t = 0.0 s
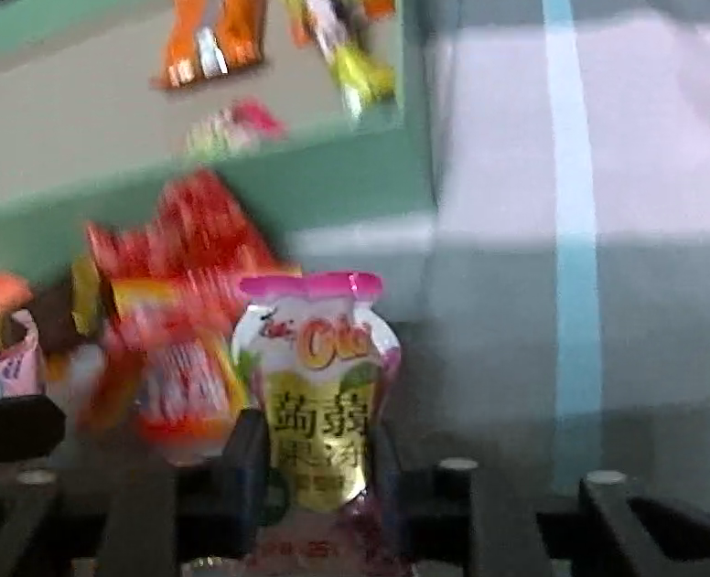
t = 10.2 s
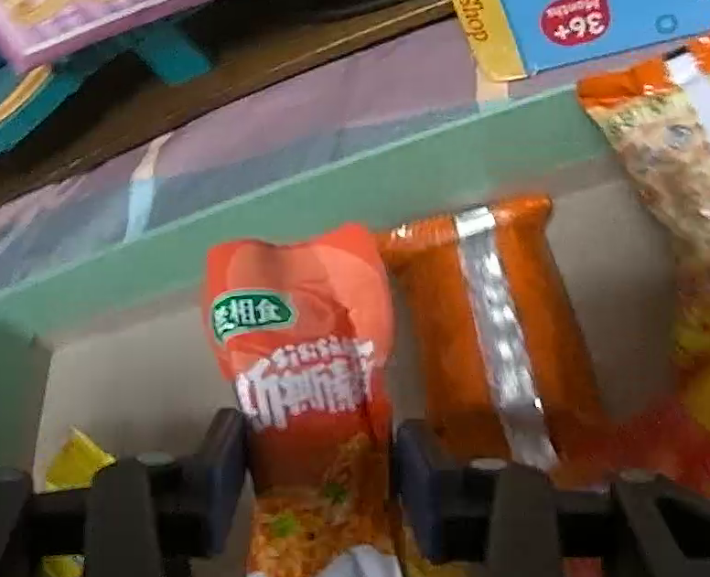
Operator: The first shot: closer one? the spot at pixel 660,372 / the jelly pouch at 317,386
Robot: the jelly pouch at 317,386
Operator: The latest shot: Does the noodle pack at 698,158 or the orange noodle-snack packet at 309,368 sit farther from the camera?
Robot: the noodle pack
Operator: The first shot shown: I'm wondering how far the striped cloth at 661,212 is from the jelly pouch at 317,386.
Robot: 171 mm
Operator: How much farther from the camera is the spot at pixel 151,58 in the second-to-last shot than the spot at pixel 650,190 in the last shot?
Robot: 212 mm
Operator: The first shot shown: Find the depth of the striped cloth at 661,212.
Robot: 241 mm
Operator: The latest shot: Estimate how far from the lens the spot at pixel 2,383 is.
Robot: 314 mm
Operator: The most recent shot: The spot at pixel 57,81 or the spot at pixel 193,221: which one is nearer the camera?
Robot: the spot at pixel 193,221
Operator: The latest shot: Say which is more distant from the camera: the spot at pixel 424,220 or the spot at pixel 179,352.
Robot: the spot at pixel 179,352
